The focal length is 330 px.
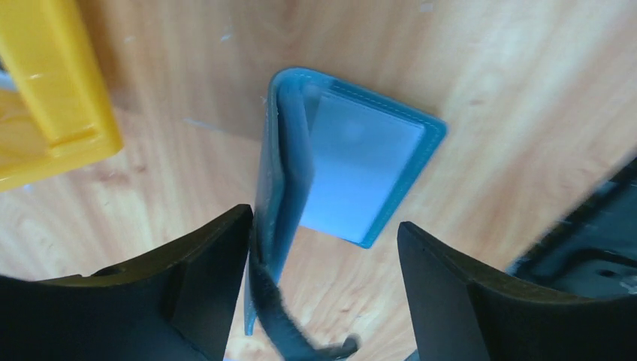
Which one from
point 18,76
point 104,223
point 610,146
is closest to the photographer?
point 18,76

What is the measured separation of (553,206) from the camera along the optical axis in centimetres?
18.1

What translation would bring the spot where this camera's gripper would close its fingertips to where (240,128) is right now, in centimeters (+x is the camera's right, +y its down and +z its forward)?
(-4.5, -4.9, 2.8)

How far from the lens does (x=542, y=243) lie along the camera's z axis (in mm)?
202

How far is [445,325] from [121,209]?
24.5 cm

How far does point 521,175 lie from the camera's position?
6.68 inches

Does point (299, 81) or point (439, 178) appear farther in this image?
point (439, 178)

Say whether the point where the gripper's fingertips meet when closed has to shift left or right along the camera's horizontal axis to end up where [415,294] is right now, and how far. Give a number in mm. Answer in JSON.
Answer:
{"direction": "right", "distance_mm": 34}

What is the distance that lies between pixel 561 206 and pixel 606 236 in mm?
38

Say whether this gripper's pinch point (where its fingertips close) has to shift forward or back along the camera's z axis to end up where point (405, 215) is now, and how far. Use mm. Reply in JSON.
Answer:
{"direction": "forward", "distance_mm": 53}

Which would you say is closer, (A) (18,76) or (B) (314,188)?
(A) (18,76)

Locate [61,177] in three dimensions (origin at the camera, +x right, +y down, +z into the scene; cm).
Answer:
(-18.9, -0.5, 23.1)

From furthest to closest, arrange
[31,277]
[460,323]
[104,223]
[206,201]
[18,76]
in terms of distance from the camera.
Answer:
1. [31,277]
2. [104,223]
3. [206,201]
4. [18,76]
5. [460,323]

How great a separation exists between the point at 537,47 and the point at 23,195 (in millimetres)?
351

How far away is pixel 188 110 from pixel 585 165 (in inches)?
8.12

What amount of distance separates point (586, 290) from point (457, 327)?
195 mm

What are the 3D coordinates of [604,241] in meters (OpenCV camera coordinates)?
(0.166, 0.034, 0.190)

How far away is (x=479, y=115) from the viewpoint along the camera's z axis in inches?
5.95

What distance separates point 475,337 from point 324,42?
0.122 metres

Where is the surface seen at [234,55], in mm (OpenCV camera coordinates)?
(-41, -59, 149)

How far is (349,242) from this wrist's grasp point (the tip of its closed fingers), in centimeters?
8.5

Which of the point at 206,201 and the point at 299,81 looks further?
the point at 206,201

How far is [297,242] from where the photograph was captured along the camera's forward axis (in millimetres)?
239

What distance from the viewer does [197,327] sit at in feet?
0.302

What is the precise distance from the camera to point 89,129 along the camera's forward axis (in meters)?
0.147

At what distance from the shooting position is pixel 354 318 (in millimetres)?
308

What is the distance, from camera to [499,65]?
135 mm
